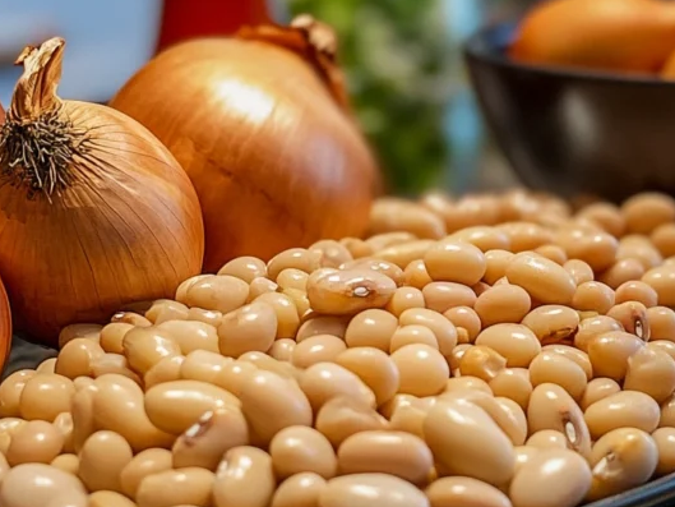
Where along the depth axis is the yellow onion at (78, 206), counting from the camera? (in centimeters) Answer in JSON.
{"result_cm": 57.9}

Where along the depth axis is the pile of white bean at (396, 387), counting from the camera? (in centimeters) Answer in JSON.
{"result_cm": 54.9}

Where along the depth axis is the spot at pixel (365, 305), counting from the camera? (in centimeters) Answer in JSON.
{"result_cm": 57.0}

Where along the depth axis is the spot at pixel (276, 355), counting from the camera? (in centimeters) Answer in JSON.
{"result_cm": 56.1}

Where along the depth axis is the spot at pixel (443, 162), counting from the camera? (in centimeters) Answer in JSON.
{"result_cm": 95.0}

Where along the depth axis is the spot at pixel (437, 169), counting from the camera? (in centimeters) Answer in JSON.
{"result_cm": 94.5}

